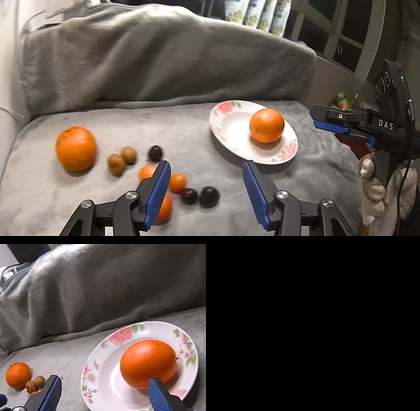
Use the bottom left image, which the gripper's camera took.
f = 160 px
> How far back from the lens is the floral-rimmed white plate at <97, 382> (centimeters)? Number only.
25.5
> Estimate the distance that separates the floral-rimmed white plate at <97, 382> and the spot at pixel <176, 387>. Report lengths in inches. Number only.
5.0
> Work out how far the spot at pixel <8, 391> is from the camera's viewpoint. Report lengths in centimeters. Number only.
38.1
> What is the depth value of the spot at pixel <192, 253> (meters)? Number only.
0.234
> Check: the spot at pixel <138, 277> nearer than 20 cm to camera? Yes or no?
No.
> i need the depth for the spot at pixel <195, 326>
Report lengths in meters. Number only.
0.263
